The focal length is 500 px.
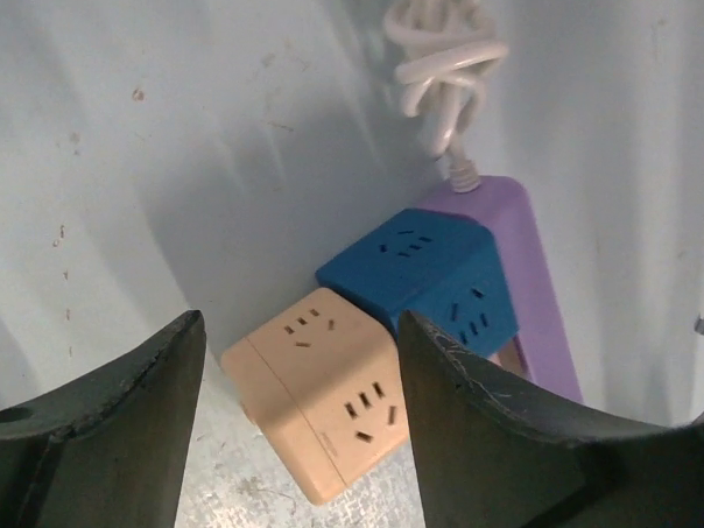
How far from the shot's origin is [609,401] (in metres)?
0.433

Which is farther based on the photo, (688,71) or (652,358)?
(652,358)

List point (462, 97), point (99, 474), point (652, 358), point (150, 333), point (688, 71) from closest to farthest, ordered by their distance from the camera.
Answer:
point (99, 474) < point (150, 333) < point (462, 97) < point (688, 71) < point (652, 358)

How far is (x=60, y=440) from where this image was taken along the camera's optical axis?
60mm

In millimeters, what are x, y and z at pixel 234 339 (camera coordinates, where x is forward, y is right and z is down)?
(222, -53, 34)

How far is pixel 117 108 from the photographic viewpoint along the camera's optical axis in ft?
0.572

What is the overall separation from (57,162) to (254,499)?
184 millimetres

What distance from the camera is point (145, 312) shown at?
19.7 cm

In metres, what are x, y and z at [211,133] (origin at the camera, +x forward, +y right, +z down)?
(0.196, -0.057, -0.052)

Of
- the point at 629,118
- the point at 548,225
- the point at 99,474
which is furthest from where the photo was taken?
the point at 629,118

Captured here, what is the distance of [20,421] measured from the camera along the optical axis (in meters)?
0.065

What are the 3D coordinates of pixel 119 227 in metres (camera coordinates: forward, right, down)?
(0.184, -0.089, -0.014)

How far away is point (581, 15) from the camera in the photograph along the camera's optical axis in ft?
0.998

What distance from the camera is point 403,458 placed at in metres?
0.306

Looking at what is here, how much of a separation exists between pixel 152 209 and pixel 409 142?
130 mm

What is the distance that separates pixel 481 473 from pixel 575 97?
29.6 cm

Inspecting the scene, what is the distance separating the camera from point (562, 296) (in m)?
0.359

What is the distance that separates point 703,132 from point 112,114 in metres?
0.438

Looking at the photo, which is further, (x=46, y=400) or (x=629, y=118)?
(x=629, y=118)

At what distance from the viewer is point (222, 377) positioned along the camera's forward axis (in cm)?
22.4

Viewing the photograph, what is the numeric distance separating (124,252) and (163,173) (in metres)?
0.034

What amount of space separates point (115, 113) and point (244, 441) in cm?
15.7

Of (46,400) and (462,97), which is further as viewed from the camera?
(462,97)
